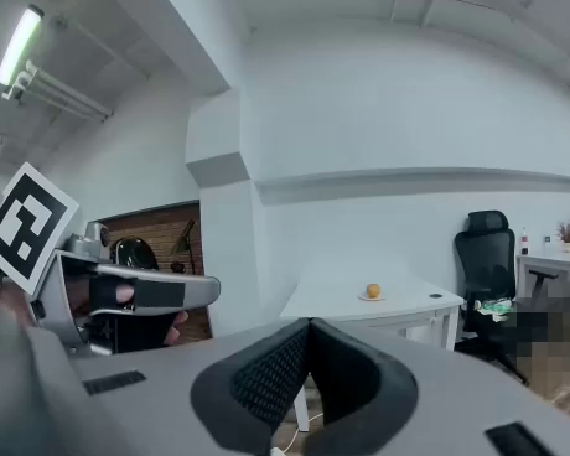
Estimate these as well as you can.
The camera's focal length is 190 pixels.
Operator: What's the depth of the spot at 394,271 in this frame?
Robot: 1146 mm.
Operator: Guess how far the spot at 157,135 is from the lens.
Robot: 1470 mm.
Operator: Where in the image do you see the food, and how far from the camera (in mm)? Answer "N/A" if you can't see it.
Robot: 373,290, 776 mm
